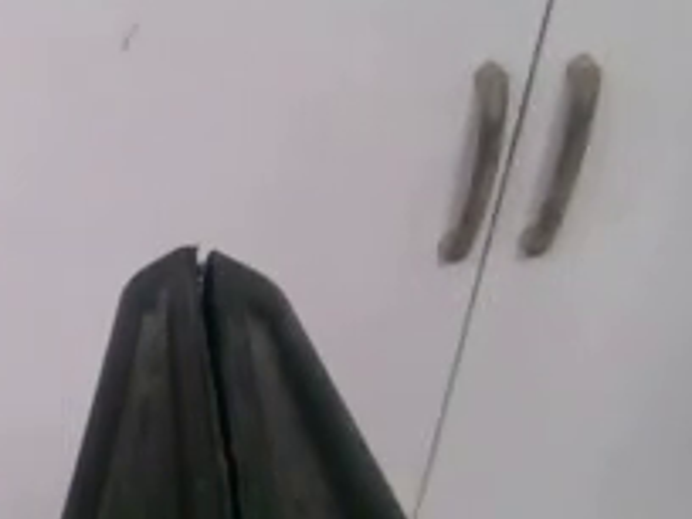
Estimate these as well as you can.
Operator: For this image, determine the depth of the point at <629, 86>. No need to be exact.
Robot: The point at <629, 86> sits about 40 cm away.
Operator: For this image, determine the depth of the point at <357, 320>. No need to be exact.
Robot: The point at <357, 320> sits about 44 cm away.
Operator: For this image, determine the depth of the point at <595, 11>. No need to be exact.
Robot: The point at <595, 11> sits about 38 cm away.
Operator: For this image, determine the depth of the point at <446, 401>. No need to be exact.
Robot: The point at <446, 401> sits about 48 cm away.
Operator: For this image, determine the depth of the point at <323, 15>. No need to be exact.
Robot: The point at <323, 15> sits about 35 cm away.
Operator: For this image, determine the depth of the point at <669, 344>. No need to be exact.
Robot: The point at <669, 344> sits about 48 cm away.
